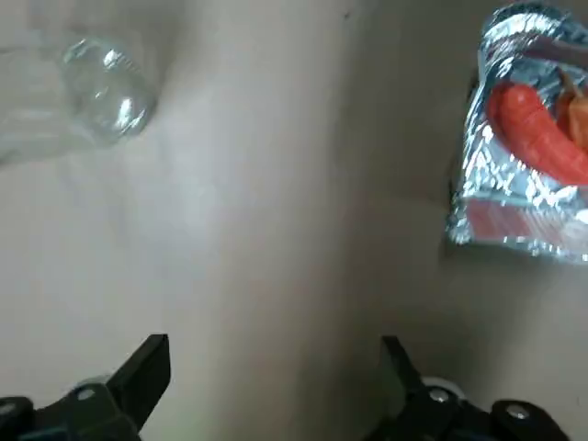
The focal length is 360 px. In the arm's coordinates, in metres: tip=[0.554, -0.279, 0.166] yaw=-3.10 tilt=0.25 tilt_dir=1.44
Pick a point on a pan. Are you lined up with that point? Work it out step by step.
Pan: pixel (523, 164)
Where the gripper would land: (297, 211)
Error right in the image ≈ 0.184 m
Error up in the image ≈ 0.041 m
Image right, in the arm's axes = (cos(yaw), sin(yaw)) = (cos(-3.10), sin(-3.10)) = (-0.999, -0.042)
Image up, in the arm's axes = (-sin(yaw), cos(yaw)) = (0.042, -0.999)
Move = error right × image right + error up × image up = 0.184 × (-0.999, -0.042) + 0.041 × (0.042, -0.999) = (-0.182, -0.049) m
New position = tip + move = (0.554, -0.279) + (-0.182, -0.049) = (0.372, -0.328) m
Distance to move = √((-0.182)² + (-0.049)²) = 0.188 m
Lined up (within 0.02 m)? 0.188 ≥ 0.02, so no
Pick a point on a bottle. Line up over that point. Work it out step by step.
Bottle: pixel (106, 92)
Where the gripper would land: (297, 211)
Error right in the image ≈ -0.155 m
Error up in the image ≈ 0.102 m
Image right, in the arm's axes = (cos(yaw), sin(yaw)) = (cos(-3.10), sin(-3.10)) = (-0.999, -0.042)
Image up, in the arm's axes = (-sin(yaw), cos(yaw)) = (0.042, -0.999)
Move = error right × image right + error up × image up = -0.155 × (-0.999, -0.042) + 0.102 × (0.042, -0.999) = (0.159, -0.095) m
New position = tip + move = (0.554, -0.279) + (0.159, -0.095) = (0.713, -0.374) m
Distance to move = √(0.159² + (-0.095)²) = 0.185 m
Already lined up (within 0.02 m)? 0.185 ≥ 0.02, so no
